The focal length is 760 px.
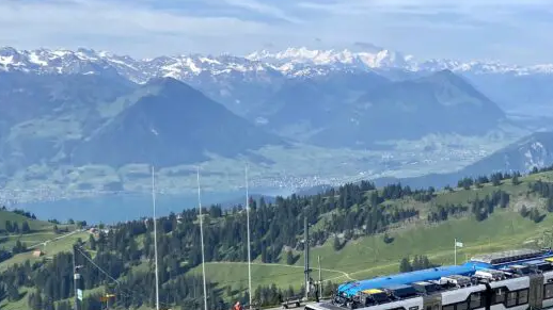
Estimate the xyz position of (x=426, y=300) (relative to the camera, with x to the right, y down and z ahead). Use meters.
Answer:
(9.55, 9.32, 47.49)

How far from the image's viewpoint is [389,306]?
4580 cm

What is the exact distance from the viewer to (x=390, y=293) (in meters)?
47.2

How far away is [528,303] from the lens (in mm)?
53060

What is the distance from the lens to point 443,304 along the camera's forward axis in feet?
158

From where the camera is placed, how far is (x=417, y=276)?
52.3 metres

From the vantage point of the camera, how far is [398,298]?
46.9 meters

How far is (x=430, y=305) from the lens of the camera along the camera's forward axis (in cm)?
4768

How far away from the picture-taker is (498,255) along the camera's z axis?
208ft

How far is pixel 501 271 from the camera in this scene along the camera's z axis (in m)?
53.0
